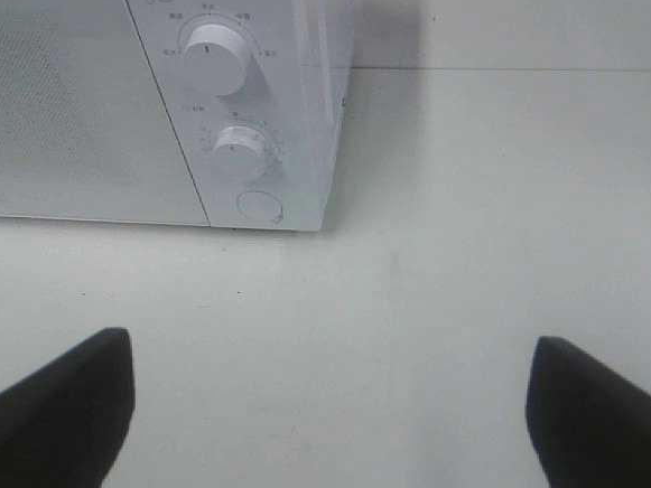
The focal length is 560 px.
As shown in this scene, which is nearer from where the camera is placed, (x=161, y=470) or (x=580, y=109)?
(x=161, y=470)

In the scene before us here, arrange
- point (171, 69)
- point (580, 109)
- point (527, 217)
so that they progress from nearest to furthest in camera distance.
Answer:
point (171, 69)
point (527, 217)
point (580, 109)

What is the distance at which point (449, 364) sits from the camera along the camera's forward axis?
0.387 metres

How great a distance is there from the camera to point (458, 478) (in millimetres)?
343

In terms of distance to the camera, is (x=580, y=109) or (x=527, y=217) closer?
(x=527, y=217)

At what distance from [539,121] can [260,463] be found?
1.290 feet

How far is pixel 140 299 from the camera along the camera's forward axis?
0.437 metres

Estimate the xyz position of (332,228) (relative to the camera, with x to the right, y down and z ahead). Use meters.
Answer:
(0.006, -0.013, 0.467)

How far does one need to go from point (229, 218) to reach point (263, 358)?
4.52 inches

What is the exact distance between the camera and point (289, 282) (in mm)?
437

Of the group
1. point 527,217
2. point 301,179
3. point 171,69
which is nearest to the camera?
point 171,69

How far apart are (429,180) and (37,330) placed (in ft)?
1.098

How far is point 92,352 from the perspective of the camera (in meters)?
0.111

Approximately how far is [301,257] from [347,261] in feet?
0.122

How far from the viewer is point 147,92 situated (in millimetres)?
348

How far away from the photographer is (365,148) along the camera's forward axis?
1.719 feet

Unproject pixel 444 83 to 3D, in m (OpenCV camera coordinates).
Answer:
(0.123, -0.167, 0.576)

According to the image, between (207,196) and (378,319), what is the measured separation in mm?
157

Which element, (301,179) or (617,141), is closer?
(301,179)

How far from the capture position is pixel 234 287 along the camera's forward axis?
43.8cm

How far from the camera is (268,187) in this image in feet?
1.338

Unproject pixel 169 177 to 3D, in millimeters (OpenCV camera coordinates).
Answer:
(-113, -49, 410)

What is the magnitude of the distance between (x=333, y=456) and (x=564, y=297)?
20.2cm
